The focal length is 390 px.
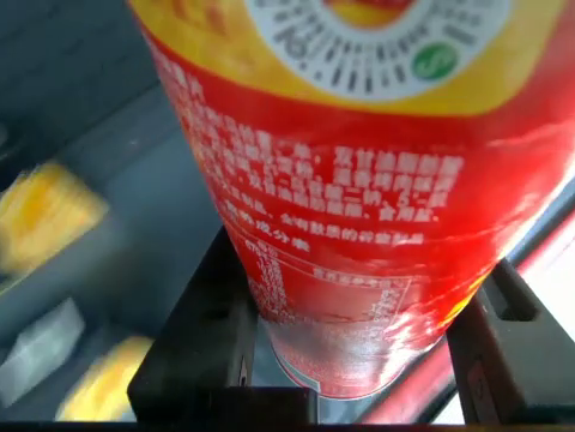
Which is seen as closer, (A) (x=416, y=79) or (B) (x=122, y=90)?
(A) (x=416, y=79)

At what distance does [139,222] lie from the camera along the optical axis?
1.052 feet

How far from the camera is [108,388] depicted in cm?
20.6

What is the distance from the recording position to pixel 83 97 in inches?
11.32

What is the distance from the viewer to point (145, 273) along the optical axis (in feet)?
1.000

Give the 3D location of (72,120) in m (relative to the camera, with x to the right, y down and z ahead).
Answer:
(-0.153, -0.068, 0.293)

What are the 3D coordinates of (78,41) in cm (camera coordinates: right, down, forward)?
(-13.2, -11.1, 26.0)

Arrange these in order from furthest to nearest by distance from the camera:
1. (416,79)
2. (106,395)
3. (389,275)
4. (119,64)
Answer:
(119,64)
(106,395)
(389,275)
(416,79)

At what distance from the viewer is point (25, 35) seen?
9.41 inches

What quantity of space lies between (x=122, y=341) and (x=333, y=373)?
231 millimetres

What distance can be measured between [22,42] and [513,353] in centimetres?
28.9

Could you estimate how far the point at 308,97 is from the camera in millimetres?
38

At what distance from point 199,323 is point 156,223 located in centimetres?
25.5

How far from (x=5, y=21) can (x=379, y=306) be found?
26.6 centimetres

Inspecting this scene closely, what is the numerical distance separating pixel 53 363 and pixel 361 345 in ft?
0.546

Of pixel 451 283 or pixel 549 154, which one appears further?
pixel 451 283

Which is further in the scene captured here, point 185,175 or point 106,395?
point 185,175

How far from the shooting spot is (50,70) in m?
0.261

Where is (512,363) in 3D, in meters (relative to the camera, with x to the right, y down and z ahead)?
(0.040, 0.026, 0.066)

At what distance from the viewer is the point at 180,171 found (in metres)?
0.337

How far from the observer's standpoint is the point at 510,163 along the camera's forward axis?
40mm

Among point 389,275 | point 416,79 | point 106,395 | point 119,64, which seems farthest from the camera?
point 119,64
